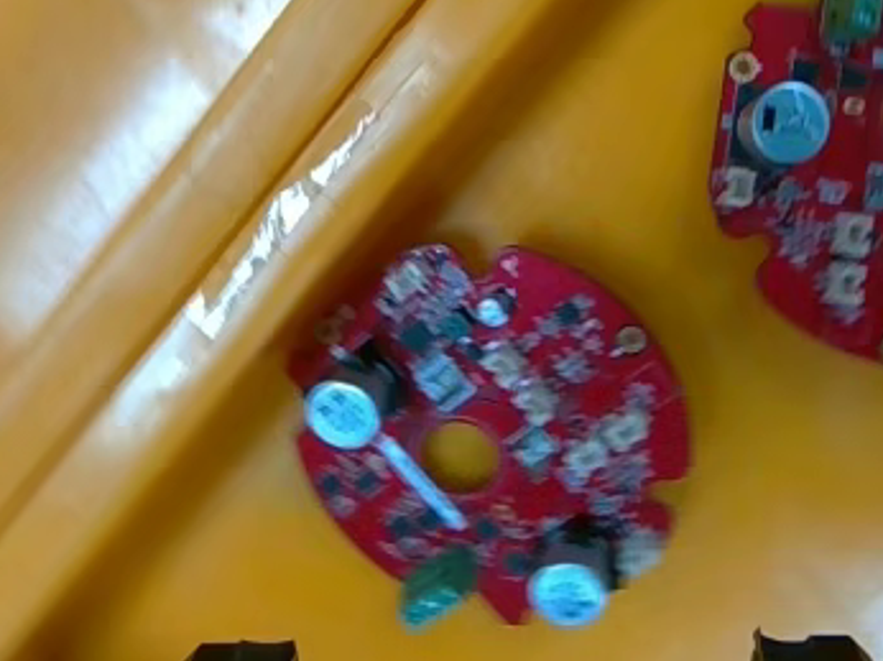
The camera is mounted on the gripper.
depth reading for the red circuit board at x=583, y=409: 8.9 inches
